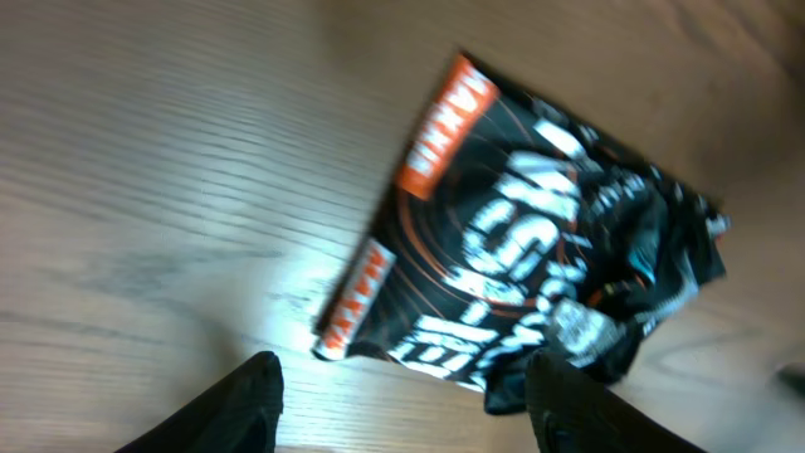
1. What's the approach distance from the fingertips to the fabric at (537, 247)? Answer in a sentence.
The forward distance from the fingertips along the tool axis to the fabric at (537, 247) is 12.4 cm.
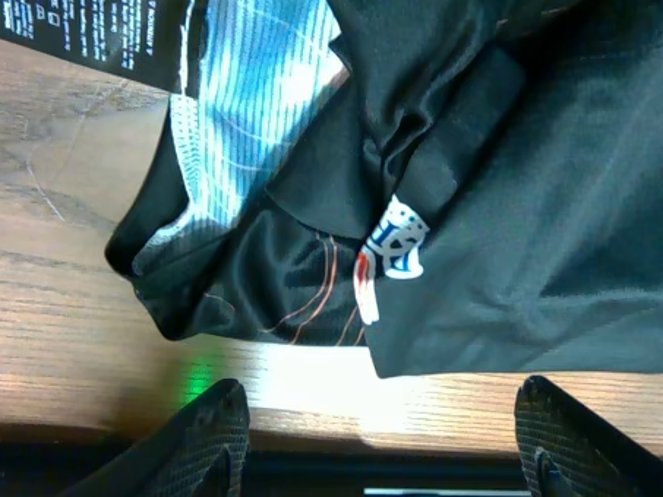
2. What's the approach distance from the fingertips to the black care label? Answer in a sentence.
The forward distance from the fingertips along the tool axis to the black care label is 6.2 cm.
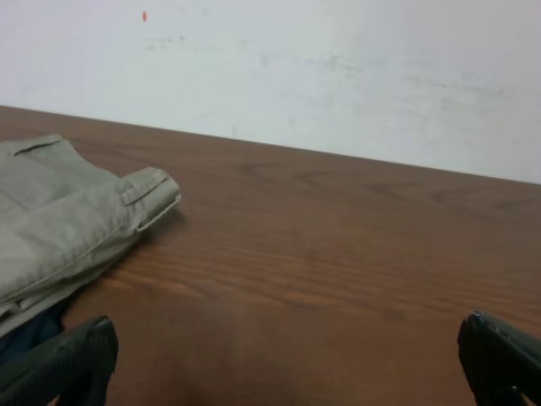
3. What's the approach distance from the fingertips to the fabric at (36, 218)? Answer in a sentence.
The forward distance from the fingertips along the tool axis to the fabric at (36, 218) is 15.9 cm.
